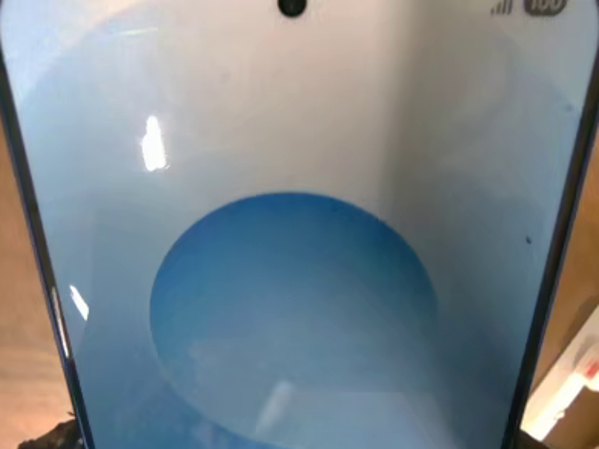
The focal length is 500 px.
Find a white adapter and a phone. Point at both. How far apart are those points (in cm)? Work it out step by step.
White adapter: pixel (589, 367), depth ≈ 57.4 cm
Phone: pixel (299, 161), depth ≈ 6.6 cm
Offset in the image plane ≈ 35.1 cm
Depth offset = 57.4 - 6.6 = 50.8 cm
Total distance = √(offset in the image plane² + depth offset²) = √(35.1² + 50.8²) = 61.7 cm
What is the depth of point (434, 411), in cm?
8.1
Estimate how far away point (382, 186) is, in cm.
6.7
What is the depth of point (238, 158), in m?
0.066
